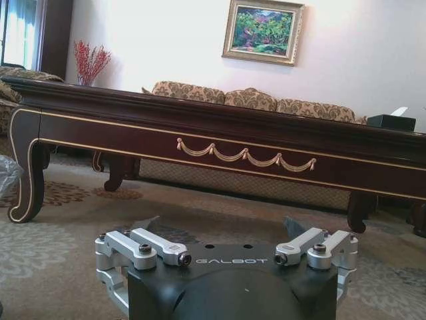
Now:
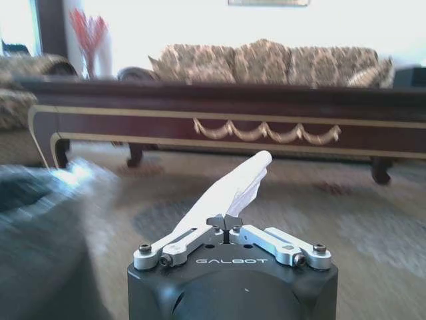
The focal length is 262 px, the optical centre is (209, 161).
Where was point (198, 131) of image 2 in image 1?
[180, 149]
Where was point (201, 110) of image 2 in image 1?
[185, 128]
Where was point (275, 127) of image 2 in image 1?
[256, 152]
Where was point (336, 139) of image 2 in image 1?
[311, 168]
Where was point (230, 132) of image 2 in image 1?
[211, 151]
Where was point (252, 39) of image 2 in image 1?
[242, 88]
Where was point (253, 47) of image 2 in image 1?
[242, 94]
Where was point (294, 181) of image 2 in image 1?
[272, 219]
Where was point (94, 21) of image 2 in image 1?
[96, 51]
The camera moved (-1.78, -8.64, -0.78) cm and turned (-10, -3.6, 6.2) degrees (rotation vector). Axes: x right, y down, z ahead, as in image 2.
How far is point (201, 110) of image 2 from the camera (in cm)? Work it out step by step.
In image 1: (185, 128)
Lens distortion: small
With the camera's turn undone = (185, 128) rotated by (10, 3.6, -6.2) degrees = (195, 82)
Shift in y = 82 - 110 = -28 px
Pixels from centre = 82 - 161 = -79 px
Depth = (focal length * move down - pixels from centre * move ahead) / shift = (262 * (-8.64) - (-79) * (-0.78)) / (-28) = (-2263.68 - 61.62) / (-28) = -2325.3 / (-28) = 83.0 cm
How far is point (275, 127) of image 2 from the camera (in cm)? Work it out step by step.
In image 1: (256, 152)
Lens distortion: small
With the camera's turn undone = (256, 152) rotated by (10, 3.6, -6.2) degrees = (271, 99)
Shift in y = 99 - 127 = -28 px
Pixels from centre = 99 - 161 = -62 px
Depth = (focal length * move down - pixels from centre * move ahead) / shift = (262 * (-8.64) - (-62) * (-0.78)) / (-28) = (-2263.68 - 48.36) / (-28) = -2312.04 / (-28) = 82.6 cm
